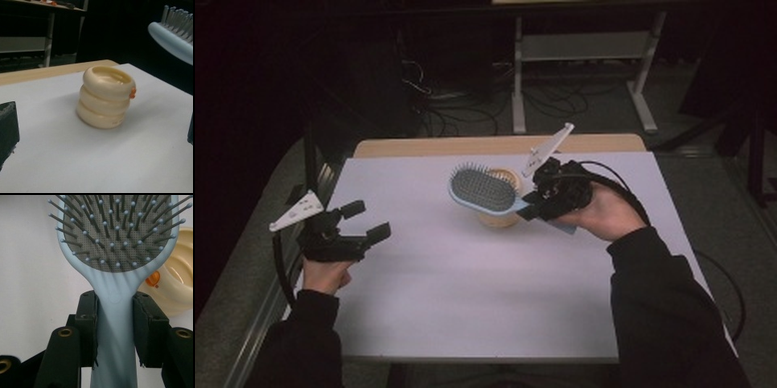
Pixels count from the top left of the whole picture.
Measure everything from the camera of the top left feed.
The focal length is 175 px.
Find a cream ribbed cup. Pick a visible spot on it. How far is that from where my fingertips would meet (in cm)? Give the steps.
Where the fingertips would meet: at (102, 108), depth ≈ 11.4 cm
Cream ribbed cup: at (105, 97), depth ≈ 30.6 cm
Ahead = object depth - fingertip depth = 30.6 - 11.4 = 19.2 cm
Right of the fingertips ≈ 2.0 cm
Down from the fingertips ≈ -0.5 cm
Total distance = √(ahead² + right² + down²) = √(19.2² + 2.0² + (-0.5)²) = 19.3 cm
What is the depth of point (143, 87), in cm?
57.3
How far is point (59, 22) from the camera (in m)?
2.158
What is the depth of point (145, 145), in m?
0.336
